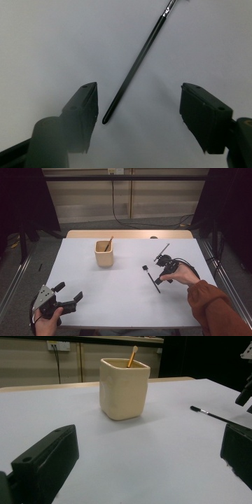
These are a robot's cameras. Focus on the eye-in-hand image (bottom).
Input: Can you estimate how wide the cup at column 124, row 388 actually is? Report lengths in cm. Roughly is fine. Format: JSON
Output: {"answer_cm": 10}
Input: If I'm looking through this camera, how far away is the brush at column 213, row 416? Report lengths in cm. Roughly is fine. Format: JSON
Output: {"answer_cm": 39}
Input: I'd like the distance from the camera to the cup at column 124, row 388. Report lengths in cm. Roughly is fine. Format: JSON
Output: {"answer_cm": 28}
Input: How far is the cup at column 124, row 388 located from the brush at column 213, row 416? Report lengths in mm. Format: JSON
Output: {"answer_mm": 255}
